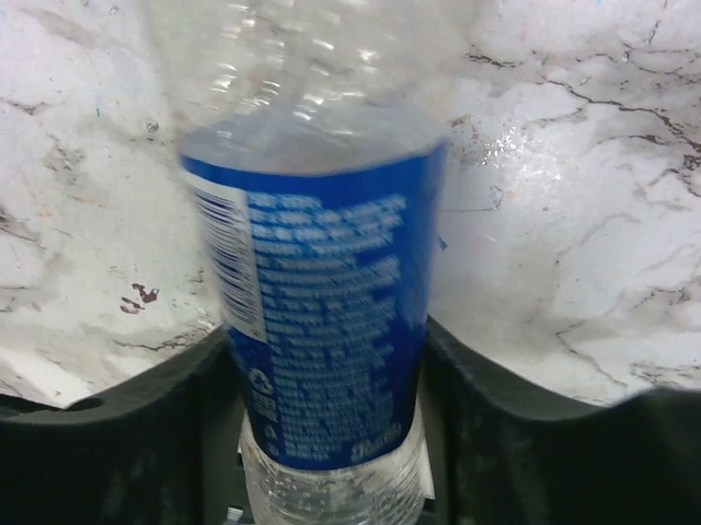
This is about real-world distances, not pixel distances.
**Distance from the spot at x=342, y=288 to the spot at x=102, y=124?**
97 millimeters

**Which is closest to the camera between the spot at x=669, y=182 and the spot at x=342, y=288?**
the spot at x=342, y=288

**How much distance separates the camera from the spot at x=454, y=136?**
118 millimeters

